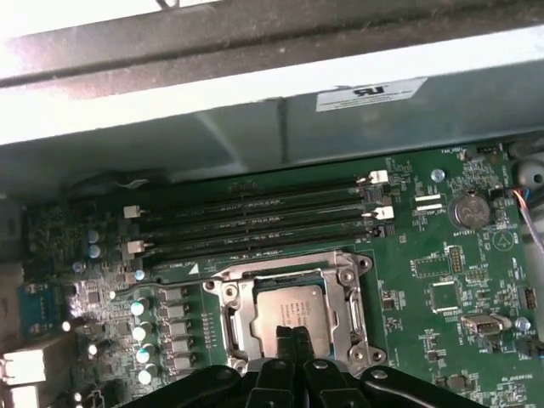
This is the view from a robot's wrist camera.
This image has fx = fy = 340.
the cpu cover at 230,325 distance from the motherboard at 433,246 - 13.1 centimeters
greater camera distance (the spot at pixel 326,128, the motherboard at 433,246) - the motherboard at 433,246
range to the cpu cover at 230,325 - 20.1 centimeters
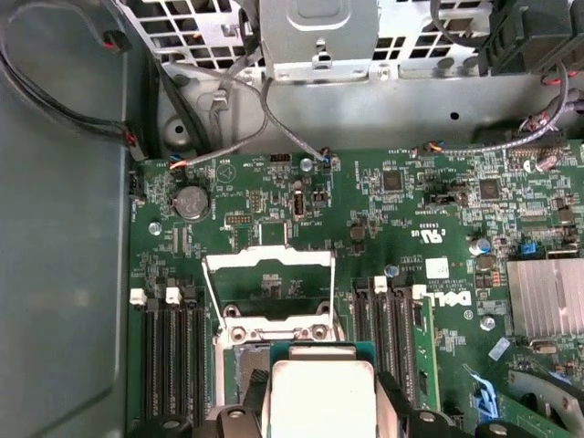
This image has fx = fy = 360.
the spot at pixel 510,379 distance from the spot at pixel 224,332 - 15.2 centimeters
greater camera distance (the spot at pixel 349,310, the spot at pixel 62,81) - the spot at pixel 349,310
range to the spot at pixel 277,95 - 24.5 centimeters
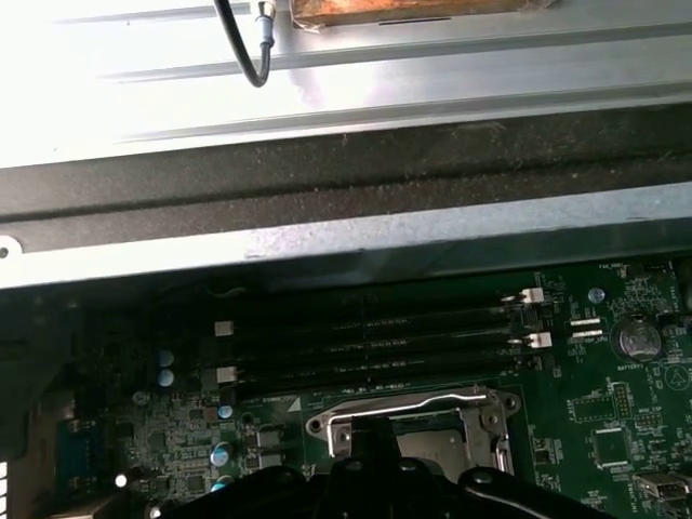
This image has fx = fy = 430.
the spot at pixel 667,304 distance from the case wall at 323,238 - 22.5 centimeters
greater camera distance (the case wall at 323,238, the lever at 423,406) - the lever
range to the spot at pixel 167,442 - 20.0 centimeters
